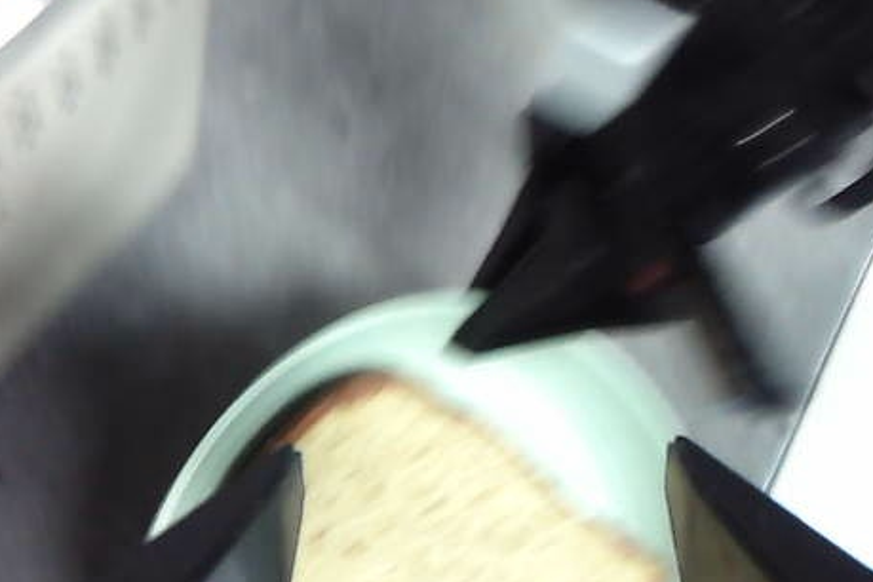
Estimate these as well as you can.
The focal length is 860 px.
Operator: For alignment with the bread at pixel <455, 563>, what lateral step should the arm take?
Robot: 1 cm to the left, more or less.
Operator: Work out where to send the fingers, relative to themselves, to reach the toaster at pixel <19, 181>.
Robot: Approximately 12 cm to the left, 1 cm up and 10 cm forward.
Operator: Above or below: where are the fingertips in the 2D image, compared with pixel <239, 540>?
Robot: In the 2D image, the fingertips are above pixel <239, 540>.
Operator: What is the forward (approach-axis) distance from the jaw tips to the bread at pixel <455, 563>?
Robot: About 9 cm along the axis.
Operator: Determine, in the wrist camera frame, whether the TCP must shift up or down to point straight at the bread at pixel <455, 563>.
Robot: Head down to aim at the bread at pixel <455, 563>.
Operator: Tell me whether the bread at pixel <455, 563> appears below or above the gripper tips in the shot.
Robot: In the shot, the bread at pixel <455, 563> is below the gripper tips.
